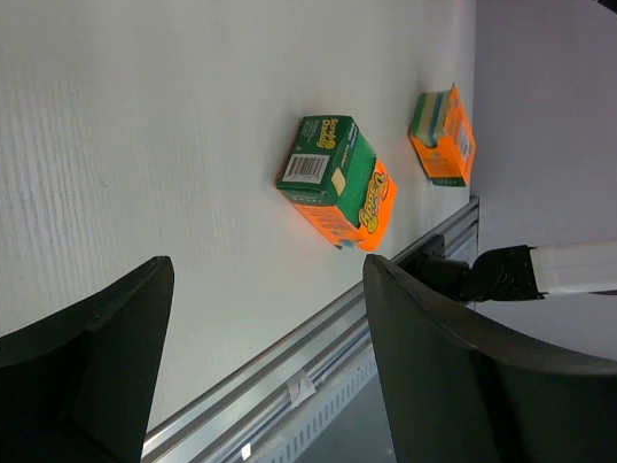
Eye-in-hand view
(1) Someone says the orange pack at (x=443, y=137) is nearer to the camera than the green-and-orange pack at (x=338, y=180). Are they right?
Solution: No
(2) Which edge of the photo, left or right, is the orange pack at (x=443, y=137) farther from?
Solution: Left
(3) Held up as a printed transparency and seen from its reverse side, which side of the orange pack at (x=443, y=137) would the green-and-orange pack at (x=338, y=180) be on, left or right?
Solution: Right
